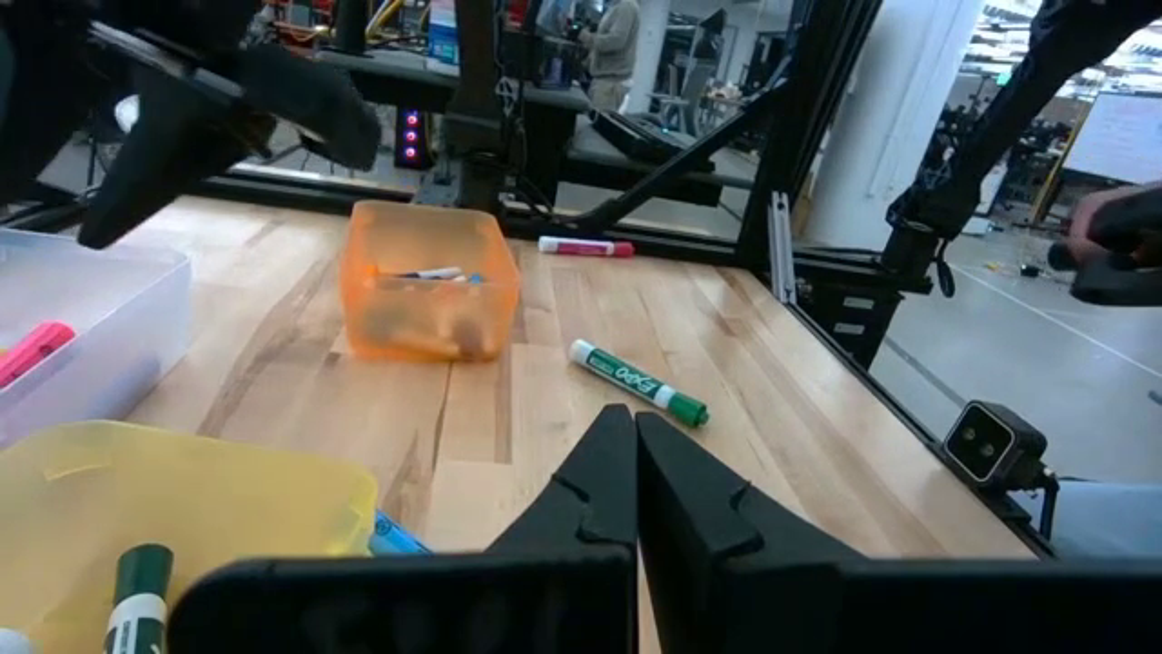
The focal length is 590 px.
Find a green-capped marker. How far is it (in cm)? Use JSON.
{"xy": [607, 366], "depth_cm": 45.6}
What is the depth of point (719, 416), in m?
0.440
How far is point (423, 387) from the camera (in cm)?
40.7
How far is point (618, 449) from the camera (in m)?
0.086
